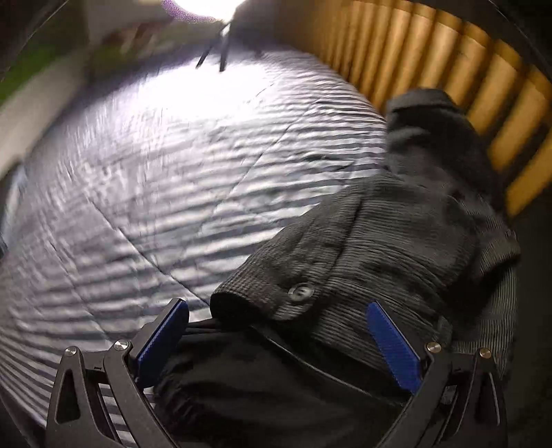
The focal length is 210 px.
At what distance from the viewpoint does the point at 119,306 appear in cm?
17.0

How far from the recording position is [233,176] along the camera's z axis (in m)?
0.249

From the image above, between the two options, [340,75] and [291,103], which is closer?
[291,103]

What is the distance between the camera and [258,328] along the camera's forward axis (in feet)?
0.435

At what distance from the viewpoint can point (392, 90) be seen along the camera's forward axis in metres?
0.318

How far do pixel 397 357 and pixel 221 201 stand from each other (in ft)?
0.719

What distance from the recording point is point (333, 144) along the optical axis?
11.23 inches

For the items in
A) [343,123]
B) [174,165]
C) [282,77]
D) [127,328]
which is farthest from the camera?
[282,77]

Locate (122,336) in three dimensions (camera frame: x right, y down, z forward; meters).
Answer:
(-0.159, 0.102, 0.156)

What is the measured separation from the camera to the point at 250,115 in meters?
0.312

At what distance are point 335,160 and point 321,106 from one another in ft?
0.509

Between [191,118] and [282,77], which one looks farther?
[282,77]

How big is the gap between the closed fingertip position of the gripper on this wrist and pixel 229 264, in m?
0.085

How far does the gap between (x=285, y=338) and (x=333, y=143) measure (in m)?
0.269

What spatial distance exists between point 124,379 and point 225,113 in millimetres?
376

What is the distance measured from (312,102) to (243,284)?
14.54 inches

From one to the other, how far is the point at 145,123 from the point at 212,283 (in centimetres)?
35.2

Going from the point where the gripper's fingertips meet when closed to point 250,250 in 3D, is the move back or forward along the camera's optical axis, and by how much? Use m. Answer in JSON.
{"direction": "forward", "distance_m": 0.077}

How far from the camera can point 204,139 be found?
0.281 m

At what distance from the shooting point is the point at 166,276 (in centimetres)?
18.9

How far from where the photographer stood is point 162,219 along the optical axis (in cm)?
21.8

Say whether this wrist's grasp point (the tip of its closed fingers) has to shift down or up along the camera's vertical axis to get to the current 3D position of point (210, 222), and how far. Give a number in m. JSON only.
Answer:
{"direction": "up", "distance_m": 0.052}

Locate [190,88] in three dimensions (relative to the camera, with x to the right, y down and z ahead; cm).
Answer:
(-20.4, -34.5, 37.4)

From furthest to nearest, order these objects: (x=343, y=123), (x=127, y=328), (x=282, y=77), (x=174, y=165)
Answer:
(x=282, y=77), (x=343, y=123), (x=174, y=165), (x=127, y=328)

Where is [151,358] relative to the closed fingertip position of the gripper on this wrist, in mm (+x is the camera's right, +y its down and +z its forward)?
(-53, 13, -65)

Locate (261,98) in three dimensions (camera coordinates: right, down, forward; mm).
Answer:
(-33, -264, 342)

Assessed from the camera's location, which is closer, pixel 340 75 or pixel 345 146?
pixel 345 146
